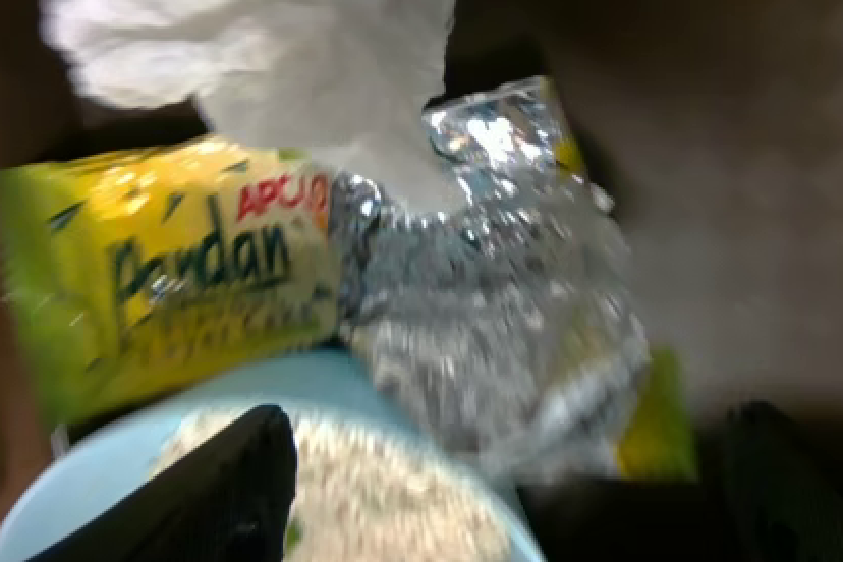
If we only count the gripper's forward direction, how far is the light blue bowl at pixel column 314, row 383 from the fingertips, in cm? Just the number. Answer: 3.3
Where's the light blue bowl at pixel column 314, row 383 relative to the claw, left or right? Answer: left
